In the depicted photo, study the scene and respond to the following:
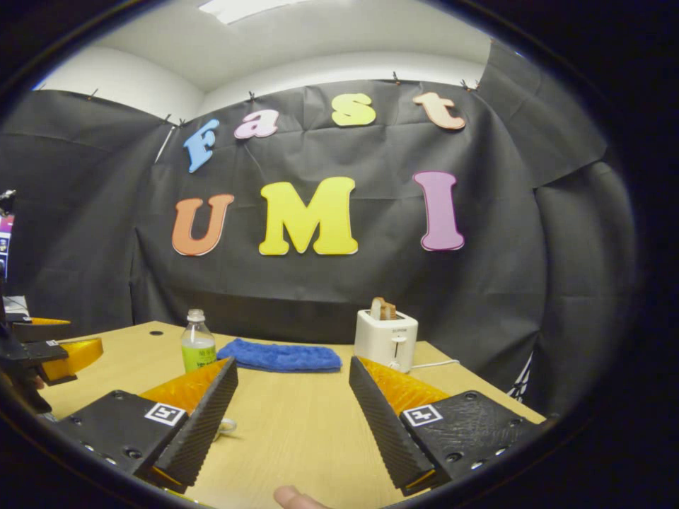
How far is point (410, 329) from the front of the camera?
18.70 inches

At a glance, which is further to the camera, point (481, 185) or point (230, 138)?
point (230, 138)

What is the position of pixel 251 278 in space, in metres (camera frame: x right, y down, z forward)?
(-0.306, 0.098, 0.748)

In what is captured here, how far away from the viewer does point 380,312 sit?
1.897 ft

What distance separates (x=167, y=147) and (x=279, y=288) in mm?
1233

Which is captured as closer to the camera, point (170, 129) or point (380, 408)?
point (380, 408)

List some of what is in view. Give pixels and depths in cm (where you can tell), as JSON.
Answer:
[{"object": "small pale ring", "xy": [225, 425]}, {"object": "bottle", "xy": [199, 343], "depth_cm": 28.3}]

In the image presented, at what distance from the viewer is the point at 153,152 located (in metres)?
0.883

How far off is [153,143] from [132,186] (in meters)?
0.406

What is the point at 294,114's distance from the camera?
2.902 feet

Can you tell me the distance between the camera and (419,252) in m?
0.700

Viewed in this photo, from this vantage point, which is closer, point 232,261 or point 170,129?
point 232,261

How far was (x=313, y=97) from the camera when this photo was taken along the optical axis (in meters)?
0.884

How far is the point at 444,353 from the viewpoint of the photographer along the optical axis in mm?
666

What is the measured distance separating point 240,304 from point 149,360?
0.401 meters

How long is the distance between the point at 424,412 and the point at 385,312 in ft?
1.721

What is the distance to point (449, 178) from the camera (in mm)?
693

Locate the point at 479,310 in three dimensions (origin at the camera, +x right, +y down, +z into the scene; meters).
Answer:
(0.482, 0.205, 0.643)
